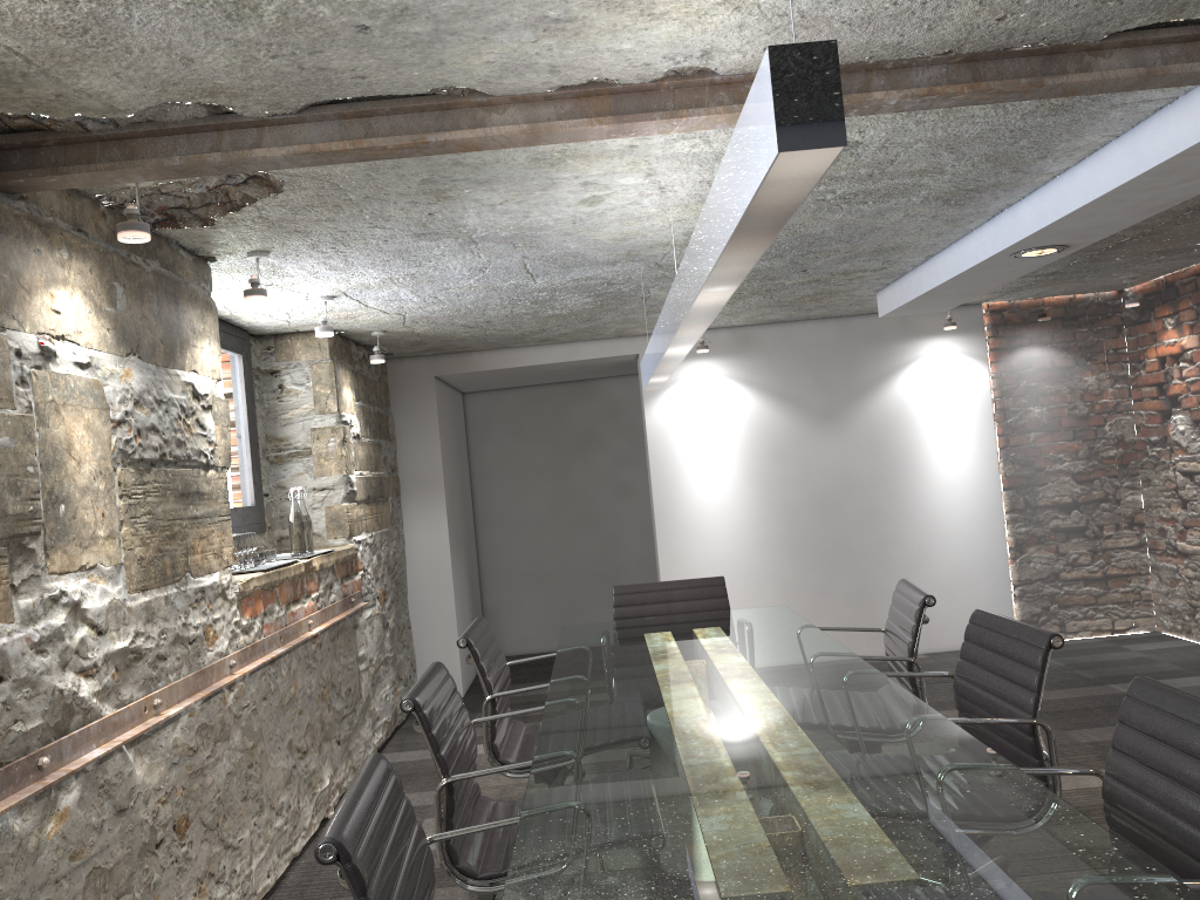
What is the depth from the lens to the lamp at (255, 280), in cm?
345.7
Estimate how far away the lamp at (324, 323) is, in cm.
432.8
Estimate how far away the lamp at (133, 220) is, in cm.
254.9
